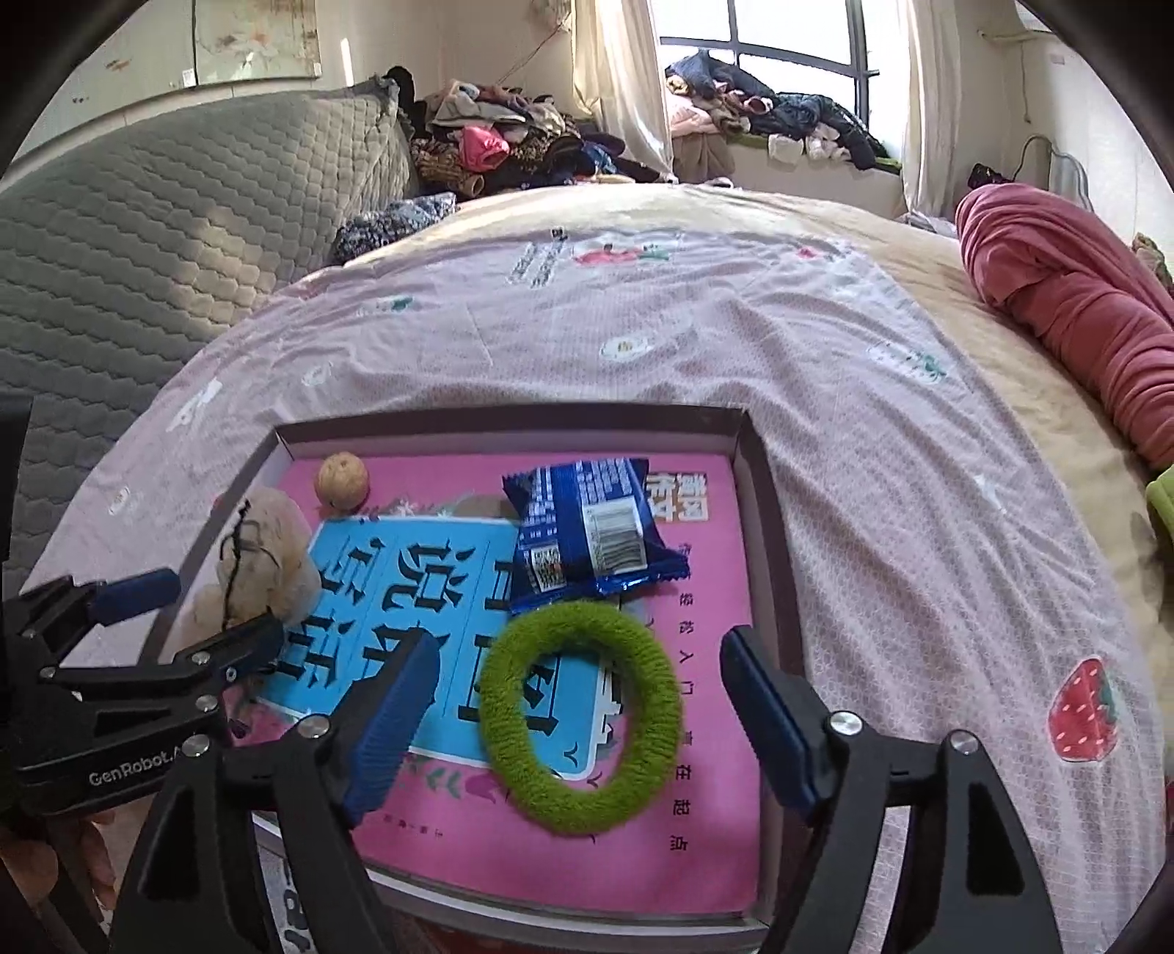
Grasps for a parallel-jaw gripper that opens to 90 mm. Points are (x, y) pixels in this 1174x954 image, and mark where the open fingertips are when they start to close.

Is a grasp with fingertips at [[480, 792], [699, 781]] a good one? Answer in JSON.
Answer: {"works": true}

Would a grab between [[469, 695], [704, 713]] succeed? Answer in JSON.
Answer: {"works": true}

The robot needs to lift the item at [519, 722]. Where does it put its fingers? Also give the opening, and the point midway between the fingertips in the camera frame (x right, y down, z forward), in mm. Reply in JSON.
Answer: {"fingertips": [[465, 759], [698, 666]], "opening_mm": 90, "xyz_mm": [0, 71, 146]}

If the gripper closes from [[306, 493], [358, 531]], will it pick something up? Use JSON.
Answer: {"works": false, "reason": "slips"}

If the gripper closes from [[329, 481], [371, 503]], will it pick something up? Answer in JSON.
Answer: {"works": true}

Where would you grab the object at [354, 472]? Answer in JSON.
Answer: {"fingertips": [[291, 521], [406, 461]]}

